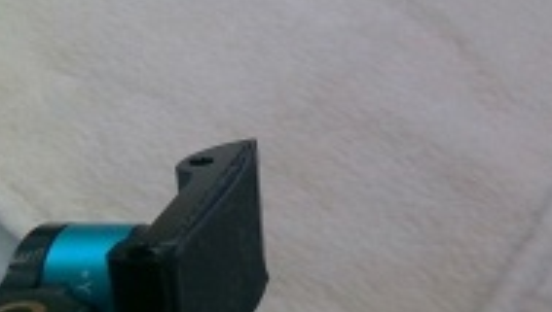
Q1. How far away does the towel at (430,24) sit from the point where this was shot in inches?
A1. Approximately 7.8 inches.

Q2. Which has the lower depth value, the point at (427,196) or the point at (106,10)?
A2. The point at (427,196).

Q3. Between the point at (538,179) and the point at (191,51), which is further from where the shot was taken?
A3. The point at (191,51).

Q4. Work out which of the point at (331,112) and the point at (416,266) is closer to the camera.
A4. The point at (416,266).

